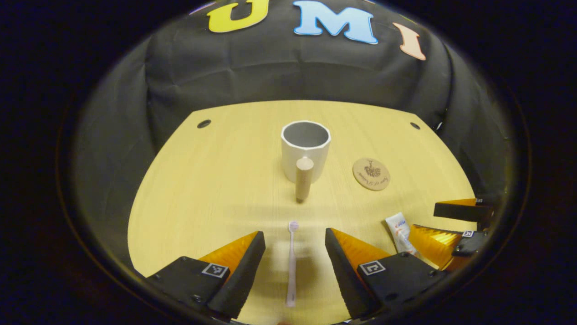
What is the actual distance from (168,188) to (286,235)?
0.996ft

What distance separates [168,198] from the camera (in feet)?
0.795

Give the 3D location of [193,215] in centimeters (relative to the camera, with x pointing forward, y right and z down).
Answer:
(21.9, -18.3, 11.4)

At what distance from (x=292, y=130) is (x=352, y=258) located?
229mm

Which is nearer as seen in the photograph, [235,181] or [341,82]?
[235,181]

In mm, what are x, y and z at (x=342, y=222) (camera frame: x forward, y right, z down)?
(212, 90, 113)

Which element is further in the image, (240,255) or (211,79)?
(211,79)

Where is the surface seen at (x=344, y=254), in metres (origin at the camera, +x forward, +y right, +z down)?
(0.082, 0.042, 0.077)

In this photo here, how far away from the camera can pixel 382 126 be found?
421mm

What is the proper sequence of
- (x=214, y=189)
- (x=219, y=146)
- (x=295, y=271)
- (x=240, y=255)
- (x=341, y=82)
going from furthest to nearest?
(x=341, y=82), (x=219, y=146), (x=214, y=189), (x=295, y=271), (x=240, y=255)

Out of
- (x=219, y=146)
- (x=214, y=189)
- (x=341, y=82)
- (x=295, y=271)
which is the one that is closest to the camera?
(x=295, y=271)

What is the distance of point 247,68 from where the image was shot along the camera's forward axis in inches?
17.88

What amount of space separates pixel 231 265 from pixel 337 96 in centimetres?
70.8

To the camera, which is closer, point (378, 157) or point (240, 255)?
point (240, 255)

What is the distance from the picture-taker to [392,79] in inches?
17.92

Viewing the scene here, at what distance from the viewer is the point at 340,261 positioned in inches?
2.98

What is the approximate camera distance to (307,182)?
19.3cm

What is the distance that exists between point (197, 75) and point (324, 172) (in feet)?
2.191

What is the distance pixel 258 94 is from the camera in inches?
22.06

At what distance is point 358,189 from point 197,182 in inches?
13.33

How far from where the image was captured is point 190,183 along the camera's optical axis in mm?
275

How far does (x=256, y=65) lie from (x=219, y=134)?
1.157 ft

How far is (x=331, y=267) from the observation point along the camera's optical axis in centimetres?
15.6
